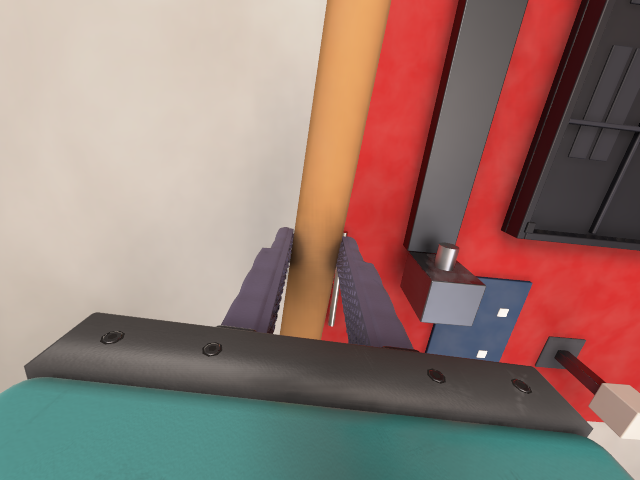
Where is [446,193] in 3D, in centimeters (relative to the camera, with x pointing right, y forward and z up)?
(17.5, 37.3, 6.4)

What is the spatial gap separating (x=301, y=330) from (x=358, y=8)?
0.672 feet

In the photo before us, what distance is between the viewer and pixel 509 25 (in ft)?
1.01

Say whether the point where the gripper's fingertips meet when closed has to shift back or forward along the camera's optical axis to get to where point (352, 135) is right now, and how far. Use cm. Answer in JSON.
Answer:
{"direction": "back", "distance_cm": 4.6}

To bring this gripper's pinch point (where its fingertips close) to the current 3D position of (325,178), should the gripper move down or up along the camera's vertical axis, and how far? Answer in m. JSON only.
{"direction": "up", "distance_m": 0.044}

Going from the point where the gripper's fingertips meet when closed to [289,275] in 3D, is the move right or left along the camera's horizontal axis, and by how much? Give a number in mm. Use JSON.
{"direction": "left", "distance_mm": 20}

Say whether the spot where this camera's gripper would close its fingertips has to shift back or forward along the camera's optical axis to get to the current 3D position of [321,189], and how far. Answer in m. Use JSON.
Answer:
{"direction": "back", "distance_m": 0.037}

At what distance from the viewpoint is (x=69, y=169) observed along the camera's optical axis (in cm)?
39.0

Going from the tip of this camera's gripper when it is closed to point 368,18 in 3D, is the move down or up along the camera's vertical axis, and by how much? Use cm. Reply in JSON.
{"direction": "up", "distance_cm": 12.1}

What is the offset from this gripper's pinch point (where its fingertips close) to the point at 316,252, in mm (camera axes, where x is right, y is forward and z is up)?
(1, -22, -4)

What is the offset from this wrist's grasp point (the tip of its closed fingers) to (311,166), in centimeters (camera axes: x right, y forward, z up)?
(-0.2, -3.7, 5.2)

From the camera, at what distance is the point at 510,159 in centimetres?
38.1

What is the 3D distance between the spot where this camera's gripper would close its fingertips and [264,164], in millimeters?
228

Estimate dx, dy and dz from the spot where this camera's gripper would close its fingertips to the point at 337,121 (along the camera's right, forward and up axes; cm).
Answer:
(1.4, -5.1, 7.4)

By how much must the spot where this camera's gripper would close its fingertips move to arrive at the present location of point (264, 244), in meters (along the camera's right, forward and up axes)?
(-0.086, 0.225, -0.002)

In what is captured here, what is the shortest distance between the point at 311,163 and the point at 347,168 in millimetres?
23

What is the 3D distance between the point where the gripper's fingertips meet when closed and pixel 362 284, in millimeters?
79

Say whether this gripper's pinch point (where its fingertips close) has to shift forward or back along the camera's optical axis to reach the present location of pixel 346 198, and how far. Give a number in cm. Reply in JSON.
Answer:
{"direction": "back", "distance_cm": 2.8}

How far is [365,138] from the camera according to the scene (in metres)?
0.37
